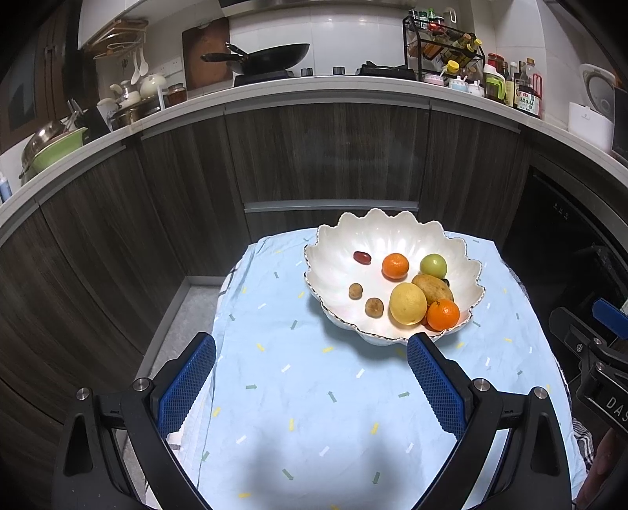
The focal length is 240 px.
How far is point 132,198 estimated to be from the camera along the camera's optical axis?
0.65 m

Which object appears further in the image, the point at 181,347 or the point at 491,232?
the point at 181,347

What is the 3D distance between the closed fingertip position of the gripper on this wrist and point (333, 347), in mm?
201

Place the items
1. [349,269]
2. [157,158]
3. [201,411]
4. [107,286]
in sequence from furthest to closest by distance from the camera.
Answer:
[157,158] → [107,286] → [349,269] → [201,411]

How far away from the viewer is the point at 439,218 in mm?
741

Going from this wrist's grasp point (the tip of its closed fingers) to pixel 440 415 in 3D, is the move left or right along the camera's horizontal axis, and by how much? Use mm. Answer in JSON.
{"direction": "right", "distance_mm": 45}

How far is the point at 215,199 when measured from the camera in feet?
2.50

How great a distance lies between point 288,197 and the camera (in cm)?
74.5

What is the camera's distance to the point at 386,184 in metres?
0.69

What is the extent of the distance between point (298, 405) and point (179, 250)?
2.970 feet

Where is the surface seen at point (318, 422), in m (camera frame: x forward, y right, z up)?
(0.238, 0.009, -0.180)

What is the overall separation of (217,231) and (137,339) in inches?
20.15

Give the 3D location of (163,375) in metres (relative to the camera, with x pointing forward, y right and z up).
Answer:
(0.067, -0.052, -0.038)

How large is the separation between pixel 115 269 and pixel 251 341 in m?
0.61

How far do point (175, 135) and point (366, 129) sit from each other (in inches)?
23.18

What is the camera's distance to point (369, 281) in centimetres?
39.8

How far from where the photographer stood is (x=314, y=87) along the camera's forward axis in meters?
0.49

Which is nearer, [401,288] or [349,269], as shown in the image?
[401,288]

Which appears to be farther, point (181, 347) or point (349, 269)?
point (181, 347)

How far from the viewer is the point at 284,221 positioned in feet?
2.65

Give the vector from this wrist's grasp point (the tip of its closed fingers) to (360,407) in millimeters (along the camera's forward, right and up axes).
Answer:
(118, 59, -133)

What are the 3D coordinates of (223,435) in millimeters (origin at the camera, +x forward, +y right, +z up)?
(221, -104, -199)

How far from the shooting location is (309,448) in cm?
21.2

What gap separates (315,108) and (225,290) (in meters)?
0.52

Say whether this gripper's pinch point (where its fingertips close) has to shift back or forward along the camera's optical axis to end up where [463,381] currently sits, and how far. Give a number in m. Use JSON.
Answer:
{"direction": "back", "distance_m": 0.068}

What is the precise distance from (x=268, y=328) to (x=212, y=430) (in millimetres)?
168

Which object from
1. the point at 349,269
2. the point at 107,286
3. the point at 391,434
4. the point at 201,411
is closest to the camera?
the point at 391,434
